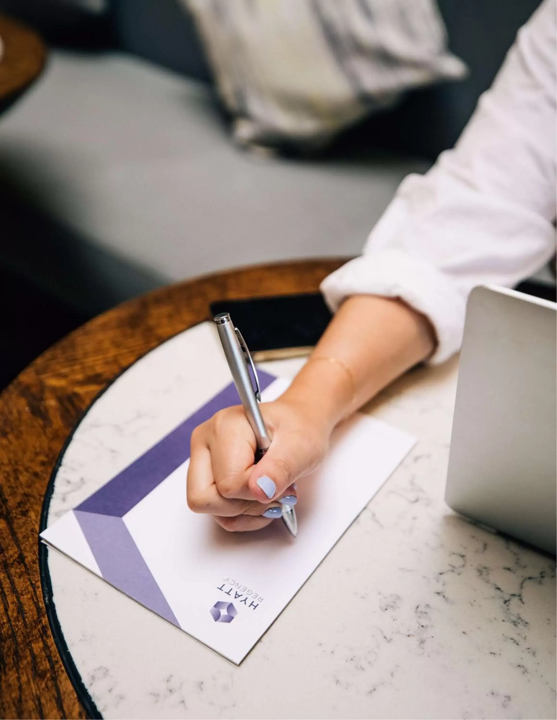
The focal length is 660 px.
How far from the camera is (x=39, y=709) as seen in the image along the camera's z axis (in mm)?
335

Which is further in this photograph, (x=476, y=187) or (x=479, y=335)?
(x=476, y=187)

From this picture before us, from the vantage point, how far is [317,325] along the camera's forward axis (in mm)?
603

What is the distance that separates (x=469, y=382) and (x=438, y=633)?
0.46 ft

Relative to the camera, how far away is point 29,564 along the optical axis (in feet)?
1.32

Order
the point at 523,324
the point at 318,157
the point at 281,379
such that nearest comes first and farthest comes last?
the point at 523,324, the point at 281,379, the point at 318,157

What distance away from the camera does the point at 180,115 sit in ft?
4.21

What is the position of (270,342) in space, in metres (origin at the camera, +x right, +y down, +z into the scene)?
(-0.01, -0.02, 0.58)

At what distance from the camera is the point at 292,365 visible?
1.84 feet

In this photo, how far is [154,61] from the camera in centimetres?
150

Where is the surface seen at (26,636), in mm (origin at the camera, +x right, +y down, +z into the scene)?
(-139, 153, 366)

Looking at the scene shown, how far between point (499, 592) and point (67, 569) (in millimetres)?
258

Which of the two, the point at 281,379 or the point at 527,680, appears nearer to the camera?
the point at 527,680

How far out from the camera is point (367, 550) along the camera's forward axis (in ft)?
1.36

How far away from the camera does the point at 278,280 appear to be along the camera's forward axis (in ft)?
2.15

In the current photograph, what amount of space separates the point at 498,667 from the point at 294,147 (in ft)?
3.17

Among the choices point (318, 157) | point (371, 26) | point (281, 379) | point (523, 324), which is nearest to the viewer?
point (523, 324)

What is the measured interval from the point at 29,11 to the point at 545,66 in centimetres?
133

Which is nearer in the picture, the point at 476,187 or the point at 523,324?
the point at 523,324

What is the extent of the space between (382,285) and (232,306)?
16 cm

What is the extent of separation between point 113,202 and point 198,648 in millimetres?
833

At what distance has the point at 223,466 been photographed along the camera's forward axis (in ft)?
1.28

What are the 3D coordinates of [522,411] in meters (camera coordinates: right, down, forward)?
(0.13, 0.03, 0.35)
